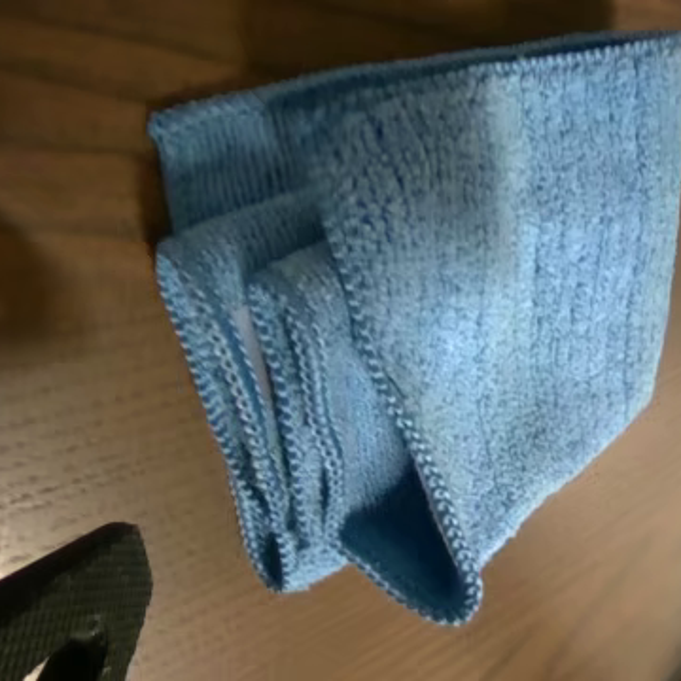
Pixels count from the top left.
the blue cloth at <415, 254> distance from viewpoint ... 12 cm
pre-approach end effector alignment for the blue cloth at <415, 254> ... left by 0 cm, up by 3 cm
